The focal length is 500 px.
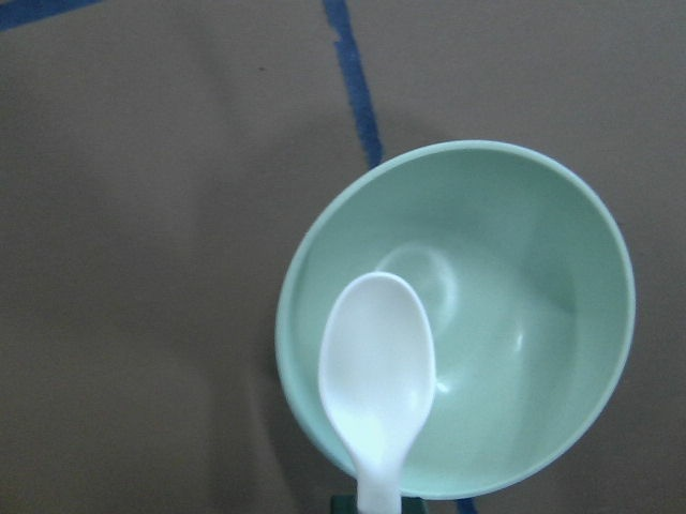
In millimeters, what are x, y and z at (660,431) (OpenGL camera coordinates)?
(168, -91, -262)

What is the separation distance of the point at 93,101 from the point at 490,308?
19.7cm

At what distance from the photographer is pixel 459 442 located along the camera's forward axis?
0.215 metres

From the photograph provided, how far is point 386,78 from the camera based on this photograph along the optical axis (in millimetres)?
220

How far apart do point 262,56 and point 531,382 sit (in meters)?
0.184

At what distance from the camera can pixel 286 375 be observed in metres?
0.181

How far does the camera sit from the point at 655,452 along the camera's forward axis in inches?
10.38

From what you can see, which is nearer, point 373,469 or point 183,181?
point 373,469

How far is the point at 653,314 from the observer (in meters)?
0.251

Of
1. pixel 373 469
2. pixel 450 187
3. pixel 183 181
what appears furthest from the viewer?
pixel 183 181

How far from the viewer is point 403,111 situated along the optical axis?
0.732 feet

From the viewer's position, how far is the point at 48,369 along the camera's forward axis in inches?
8.92

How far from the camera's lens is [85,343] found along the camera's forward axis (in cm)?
22.6

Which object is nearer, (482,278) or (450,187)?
(450,187)

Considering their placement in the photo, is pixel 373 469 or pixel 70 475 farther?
pixel 70 475

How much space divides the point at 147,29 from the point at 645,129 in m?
0.229

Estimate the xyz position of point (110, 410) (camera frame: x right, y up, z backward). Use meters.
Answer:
(-0.108, -0.070, -0.232)

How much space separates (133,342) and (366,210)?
0.410ft

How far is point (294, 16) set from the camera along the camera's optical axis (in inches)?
8.37

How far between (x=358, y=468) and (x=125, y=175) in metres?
0.157

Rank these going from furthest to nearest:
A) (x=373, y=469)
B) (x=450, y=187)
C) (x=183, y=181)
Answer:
(x=183, y=181) > (x=450, y=187) > (x=373, y=469)

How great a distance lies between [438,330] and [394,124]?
0.317 feet

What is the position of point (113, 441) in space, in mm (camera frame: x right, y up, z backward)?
(-109, -86, -235)
